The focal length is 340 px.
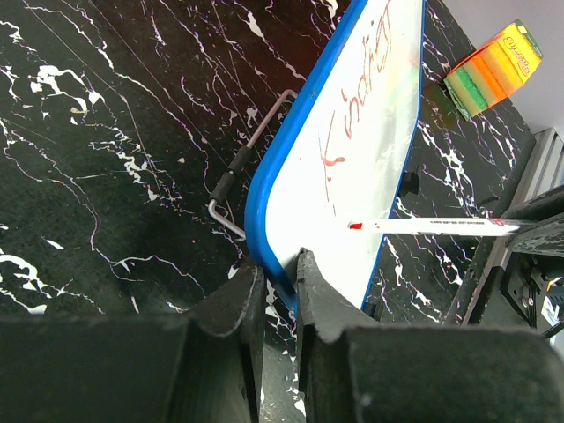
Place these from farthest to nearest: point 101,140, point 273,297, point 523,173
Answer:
1. point 523,173
2. point 273,297
3. point 101,140

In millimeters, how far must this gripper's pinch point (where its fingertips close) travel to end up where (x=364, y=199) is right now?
101

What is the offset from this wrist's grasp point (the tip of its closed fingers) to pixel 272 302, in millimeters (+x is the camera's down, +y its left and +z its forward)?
(49, 6, 119)

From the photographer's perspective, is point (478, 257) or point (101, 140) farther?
point (478, 257)

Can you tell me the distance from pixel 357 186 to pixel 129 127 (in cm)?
17.0

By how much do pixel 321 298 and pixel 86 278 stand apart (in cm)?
17.7

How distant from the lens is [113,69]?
10.02 inches

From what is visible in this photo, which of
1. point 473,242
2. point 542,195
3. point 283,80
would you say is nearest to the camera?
point 542,195

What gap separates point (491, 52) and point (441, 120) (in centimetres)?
11.5

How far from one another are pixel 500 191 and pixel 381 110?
360mm

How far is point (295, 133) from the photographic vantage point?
11.8 centimetres

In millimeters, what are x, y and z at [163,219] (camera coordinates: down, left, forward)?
(4, 85, 244)

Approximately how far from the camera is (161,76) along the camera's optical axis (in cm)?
27.3

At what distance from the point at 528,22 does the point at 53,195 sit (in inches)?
27.45

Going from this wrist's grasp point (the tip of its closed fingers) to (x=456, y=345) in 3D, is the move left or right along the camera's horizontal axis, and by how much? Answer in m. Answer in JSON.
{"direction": "right", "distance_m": 0.019}

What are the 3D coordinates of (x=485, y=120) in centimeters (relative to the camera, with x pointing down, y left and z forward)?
(-14.4, -30.8, 51.9)

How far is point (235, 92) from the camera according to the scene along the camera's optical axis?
30.4 centimetres

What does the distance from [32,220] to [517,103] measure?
742 mm

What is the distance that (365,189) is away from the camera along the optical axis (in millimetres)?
226

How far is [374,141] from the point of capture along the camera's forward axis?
0.728ft

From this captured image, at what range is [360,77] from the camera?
173 millimetres

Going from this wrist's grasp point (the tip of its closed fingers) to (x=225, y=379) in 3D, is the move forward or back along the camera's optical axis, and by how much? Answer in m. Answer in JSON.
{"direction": "back", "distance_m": 0.091}

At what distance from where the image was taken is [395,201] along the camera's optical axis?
35.2 centimetres

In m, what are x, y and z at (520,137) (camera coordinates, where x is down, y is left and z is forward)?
(-0.128, -0.395, 0.566)

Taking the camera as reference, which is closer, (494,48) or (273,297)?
(273,297)

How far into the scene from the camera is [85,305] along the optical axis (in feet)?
0.681

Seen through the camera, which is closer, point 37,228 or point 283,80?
point 37,228
